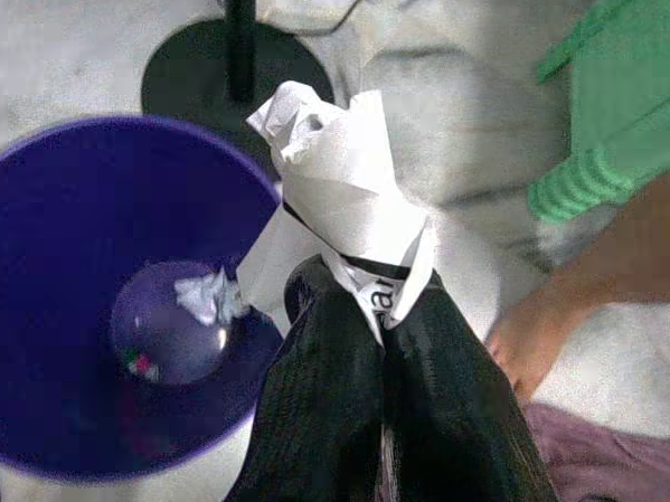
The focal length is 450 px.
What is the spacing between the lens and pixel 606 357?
2.237 feet

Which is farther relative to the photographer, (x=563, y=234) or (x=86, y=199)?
(x=563, y=234)

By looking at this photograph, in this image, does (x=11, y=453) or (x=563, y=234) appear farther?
(x=563, y=234)

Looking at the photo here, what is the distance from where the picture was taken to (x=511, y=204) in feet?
2.351

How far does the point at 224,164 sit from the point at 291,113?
0.298 meters

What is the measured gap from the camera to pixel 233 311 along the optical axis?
548 millimetres

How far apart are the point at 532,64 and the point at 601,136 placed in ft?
0.899

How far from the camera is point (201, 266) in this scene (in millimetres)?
590

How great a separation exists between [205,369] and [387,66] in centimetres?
54.0

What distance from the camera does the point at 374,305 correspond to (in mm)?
69

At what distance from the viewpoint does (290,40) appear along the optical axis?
2.295 ft

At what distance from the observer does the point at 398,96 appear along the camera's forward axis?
73.1 cm

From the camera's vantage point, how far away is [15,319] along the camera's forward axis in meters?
0.373

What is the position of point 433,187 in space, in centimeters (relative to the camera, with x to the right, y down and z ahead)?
(14.9, -9.7, 69.7)

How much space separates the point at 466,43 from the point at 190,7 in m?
0.461

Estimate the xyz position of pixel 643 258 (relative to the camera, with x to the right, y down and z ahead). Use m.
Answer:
(0.290, 0.007, 0.432)

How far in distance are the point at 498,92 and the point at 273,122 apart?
2.611ft

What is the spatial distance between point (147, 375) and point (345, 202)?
22.27 inches

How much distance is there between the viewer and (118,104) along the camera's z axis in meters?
0.648

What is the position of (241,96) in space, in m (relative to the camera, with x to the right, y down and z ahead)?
(-0.133, -0.218, 0.643)

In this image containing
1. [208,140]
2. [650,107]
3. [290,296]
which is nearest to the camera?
[290,296]

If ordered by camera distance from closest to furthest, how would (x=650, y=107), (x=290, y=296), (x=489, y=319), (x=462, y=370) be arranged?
(x=462, y=370)
(x=290, y=296)
(x=650, y=107)
(x=489, y=319)
